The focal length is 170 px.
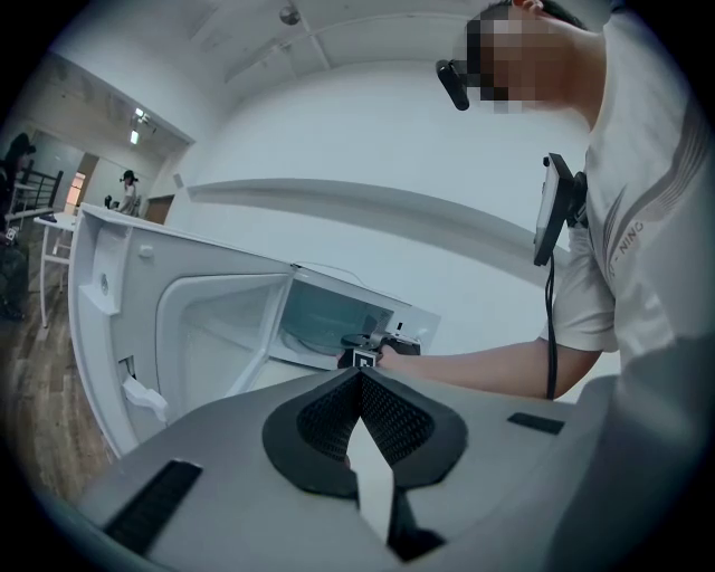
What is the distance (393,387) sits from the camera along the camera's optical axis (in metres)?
0.080

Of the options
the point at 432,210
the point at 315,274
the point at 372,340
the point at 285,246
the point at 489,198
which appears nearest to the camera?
the point at 372,340

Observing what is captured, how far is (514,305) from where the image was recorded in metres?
0.637

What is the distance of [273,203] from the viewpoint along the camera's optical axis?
1.096 m

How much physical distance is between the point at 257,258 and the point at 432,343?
0.788 meters

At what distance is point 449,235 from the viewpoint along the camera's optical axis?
0.754 metres

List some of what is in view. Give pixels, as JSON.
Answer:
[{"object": "open door", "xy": [113, 301]}]

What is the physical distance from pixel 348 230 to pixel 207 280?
2.859 ft

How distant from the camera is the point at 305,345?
1.546ft

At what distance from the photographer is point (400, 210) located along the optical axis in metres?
0.832

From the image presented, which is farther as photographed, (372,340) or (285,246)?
(285,246)

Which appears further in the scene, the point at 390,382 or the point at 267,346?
the point at 267,346

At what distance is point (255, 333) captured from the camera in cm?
28.9

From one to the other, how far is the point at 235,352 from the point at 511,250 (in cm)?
107.0

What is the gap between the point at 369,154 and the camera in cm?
74.2

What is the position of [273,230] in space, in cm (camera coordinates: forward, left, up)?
(106.1, 59.4, 38.3)

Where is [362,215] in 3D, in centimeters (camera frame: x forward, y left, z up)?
(89.0, -1.8, 39.3)

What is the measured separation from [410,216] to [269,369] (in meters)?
0.872
